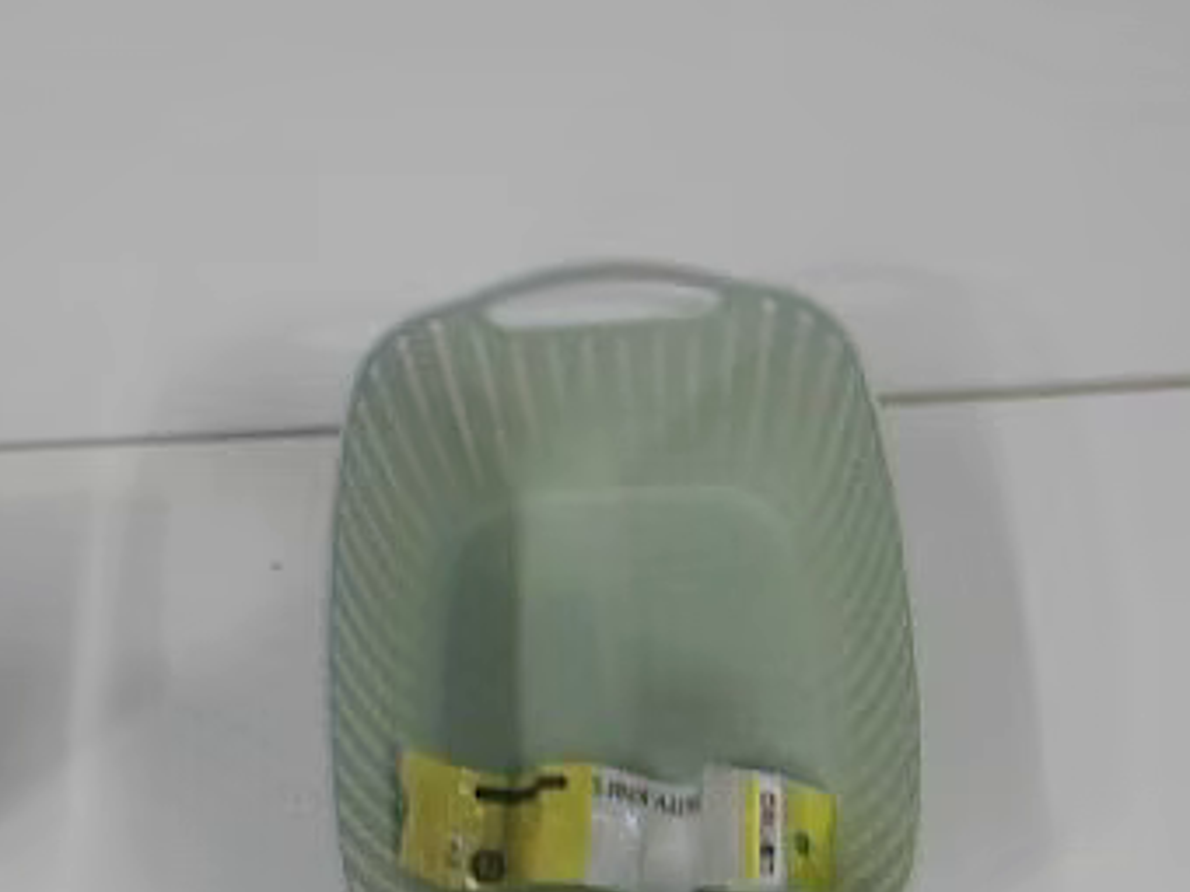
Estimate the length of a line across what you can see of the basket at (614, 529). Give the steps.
Real size: about 15.8 cm
Edge pixels: (329, 632), (906, 602)
Size in pixels = sqrt((906 - 329)^2 + (632 - 602)^2) = 578 px
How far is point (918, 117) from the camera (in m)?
0.627
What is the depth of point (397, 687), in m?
0.515
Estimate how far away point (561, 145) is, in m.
0.631
